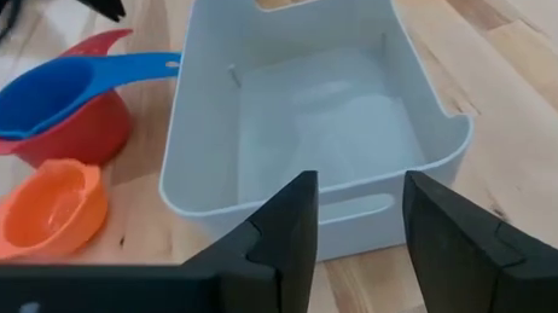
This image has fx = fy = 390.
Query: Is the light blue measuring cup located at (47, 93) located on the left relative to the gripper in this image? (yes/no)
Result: Yes
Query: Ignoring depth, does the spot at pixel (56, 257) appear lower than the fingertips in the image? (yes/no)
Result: Yes
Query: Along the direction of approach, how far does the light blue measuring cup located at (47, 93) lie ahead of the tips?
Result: 7.3 in
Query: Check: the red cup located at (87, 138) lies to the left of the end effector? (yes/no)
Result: Yes
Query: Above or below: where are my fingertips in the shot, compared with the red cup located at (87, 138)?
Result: Below
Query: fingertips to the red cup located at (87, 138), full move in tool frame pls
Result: Left 7.2 in, down 2.0 in, forward 6.2 in
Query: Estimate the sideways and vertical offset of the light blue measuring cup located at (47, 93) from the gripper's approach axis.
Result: Left 8.8 in, down 1.0 in
